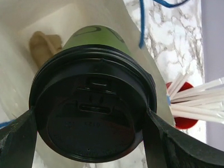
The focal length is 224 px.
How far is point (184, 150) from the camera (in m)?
0.081
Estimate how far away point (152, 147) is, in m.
0.123
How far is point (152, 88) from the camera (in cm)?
14.3
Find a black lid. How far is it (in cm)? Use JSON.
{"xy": [89, 116], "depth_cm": 14.0}
